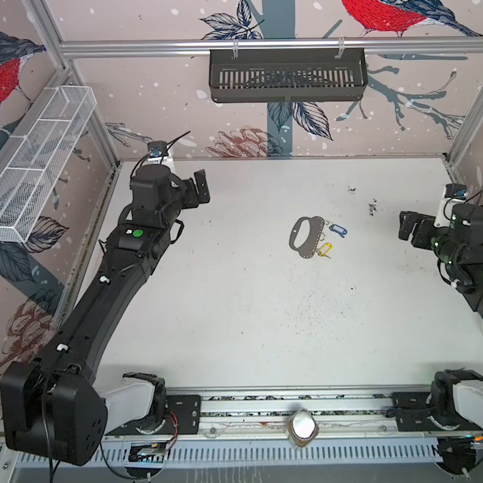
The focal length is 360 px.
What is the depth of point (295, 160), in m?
1.287
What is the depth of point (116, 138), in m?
1.237
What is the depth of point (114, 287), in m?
0.494
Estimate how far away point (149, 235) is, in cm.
56.5
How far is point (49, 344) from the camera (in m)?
0.429
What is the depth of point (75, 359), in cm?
41.7
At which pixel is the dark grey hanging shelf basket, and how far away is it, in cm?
(234, 77), 97.3 cm
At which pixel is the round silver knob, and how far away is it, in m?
(302, 427), 0.641 m
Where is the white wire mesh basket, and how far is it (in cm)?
(9, 211), 71.9 cm
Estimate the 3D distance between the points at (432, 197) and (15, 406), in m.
1.123
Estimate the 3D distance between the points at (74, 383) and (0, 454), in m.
0.561
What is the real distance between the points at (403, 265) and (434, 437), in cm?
39.2
